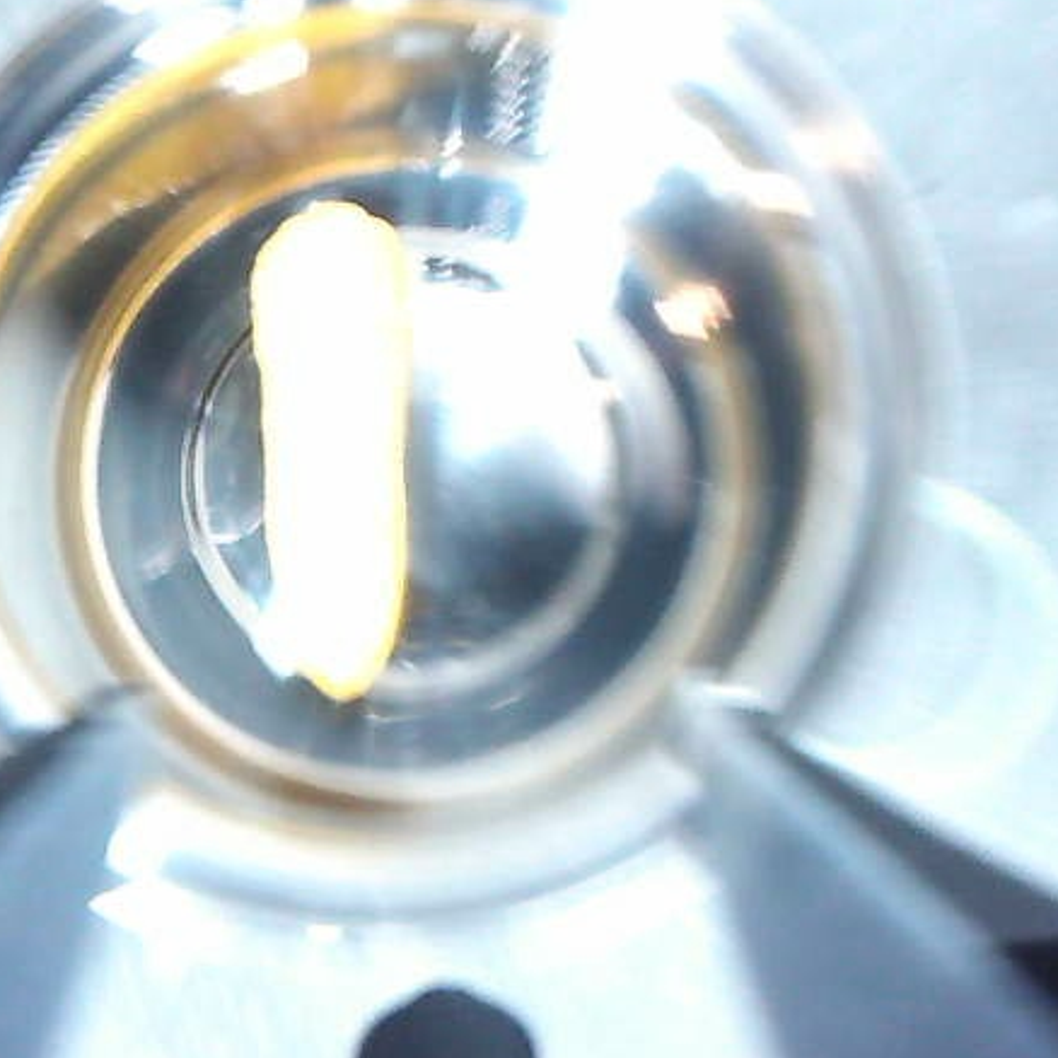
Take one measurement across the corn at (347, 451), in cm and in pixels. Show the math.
Real span ≈ 4.1 cm
Opposite edges: (262, 451), (407, 451)
Apparent span = 407 − 262 = 145 px
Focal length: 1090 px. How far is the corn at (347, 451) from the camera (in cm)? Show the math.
Distance from the camera = focal length × real span / apparent span = 1090 × 4.1 / 145 = 30.8 cm
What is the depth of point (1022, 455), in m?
0.376
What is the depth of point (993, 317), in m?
0.381
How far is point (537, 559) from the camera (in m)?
0.342
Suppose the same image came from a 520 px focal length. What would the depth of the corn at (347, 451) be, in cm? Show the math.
Distance from the camera = focal length × real span / apparent span = 520 × 4.1 / 145 = 14.7 cm
